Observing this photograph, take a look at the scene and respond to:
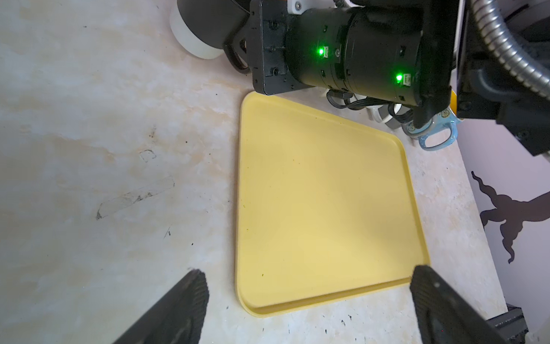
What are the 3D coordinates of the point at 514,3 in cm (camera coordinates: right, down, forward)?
(12.5, -8.2, 10.5)

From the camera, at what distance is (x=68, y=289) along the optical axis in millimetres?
237

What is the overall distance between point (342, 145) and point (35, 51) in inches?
15.74

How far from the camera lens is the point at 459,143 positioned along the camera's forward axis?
0.770 meters

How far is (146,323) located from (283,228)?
27.0cm

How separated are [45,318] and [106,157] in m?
0.124

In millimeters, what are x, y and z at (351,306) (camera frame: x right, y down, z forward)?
(111, 176, 363)

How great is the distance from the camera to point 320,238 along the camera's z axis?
363mm

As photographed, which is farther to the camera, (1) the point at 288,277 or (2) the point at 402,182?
(2) the point at 402,182

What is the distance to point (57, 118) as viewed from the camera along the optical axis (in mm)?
260

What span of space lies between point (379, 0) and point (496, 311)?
74.8cm

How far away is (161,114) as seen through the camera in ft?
1.002

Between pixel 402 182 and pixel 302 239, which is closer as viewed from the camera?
pixel 302 239

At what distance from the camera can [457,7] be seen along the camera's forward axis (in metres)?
0.110

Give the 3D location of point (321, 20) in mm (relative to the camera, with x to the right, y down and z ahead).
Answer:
(33, -100, 163)

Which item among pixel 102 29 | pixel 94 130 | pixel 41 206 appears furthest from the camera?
pixel 102 29

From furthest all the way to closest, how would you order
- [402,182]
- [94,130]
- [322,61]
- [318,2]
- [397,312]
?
[402,182] → [397,312] → [94,130] → [318,2] → [322,61]

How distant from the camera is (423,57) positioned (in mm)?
121

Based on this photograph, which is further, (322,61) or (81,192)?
(81,192)

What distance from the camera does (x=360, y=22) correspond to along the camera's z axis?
0.141m

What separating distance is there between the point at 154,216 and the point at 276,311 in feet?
0.537

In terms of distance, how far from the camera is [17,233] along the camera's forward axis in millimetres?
231

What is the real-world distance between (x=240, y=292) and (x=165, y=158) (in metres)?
0.161
